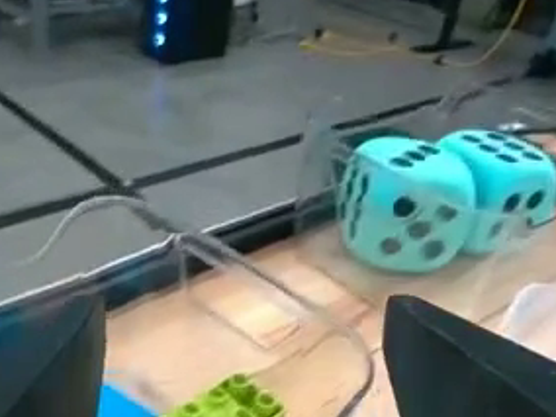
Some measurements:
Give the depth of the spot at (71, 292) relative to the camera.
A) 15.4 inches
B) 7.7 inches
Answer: A
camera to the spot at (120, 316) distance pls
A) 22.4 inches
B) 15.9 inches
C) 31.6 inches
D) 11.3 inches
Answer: B
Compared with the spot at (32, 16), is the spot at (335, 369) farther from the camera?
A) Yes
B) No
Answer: B
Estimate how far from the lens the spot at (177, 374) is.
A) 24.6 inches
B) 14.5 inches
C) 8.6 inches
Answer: B
